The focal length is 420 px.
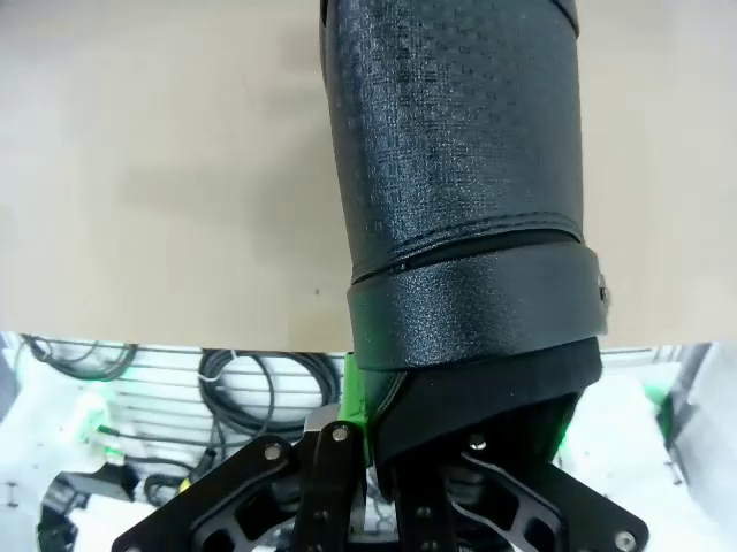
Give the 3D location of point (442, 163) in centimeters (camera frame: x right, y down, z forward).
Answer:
(1.5, -2.5, 8.1)

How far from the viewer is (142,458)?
1.895 ft

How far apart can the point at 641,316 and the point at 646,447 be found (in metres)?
0.233

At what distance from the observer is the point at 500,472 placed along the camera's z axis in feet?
0.288

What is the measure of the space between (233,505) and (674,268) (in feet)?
1.058

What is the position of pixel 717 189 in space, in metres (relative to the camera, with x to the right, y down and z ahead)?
(0.260, -0.073, 0.223)

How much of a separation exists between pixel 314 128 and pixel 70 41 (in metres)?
0.183

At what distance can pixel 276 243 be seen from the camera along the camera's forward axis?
257 mm

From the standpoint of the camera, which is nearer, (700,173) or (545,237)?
(545,237)

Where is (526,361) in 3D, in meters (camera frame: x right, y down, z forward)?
(0.032, 0.015, 0.079)

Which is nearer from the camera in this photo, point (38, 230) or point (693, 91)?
point (693, 91)

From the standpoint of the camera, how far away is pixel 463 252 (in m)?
0.081

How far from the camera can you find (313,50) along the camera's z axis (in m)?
0.200

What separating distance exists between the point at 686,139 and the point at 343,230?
0.243 meters

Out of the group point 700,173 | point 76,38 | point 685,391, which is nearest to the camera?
point 76,38

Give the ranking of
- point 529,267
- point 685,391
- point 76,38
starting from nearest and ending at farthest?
point 529,267
point 76,38
point 685,391

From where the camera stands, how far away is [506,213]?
8.1cm

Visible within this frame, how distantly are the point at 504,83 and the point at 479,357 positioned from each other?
0.190 ft

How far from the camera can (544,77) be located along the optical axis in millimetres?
81

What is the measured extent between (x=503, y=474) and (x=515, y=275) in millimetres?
47

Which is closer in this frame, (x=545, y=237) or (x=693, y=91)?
(x=545, y=237)

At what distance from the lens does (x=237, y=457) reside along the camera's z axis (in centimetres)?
9.7

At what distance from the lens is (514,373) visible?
0.261 feet
